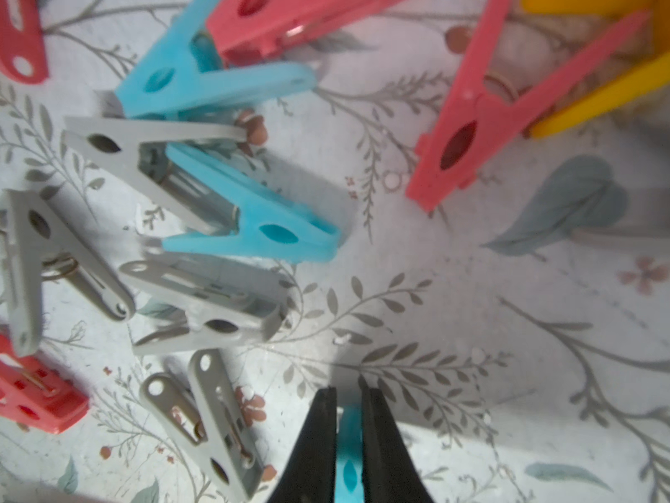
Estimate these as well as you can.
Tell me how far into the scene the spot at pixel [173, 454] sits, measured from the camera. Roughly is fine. It's 0.13 metres away.
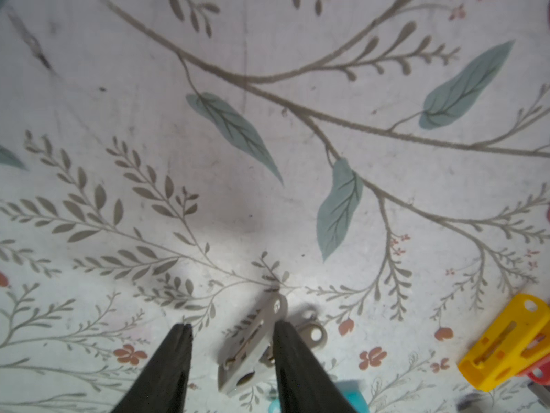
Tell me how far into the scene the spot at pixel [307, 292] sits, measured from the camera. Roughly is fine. It's 0.11 metres away.
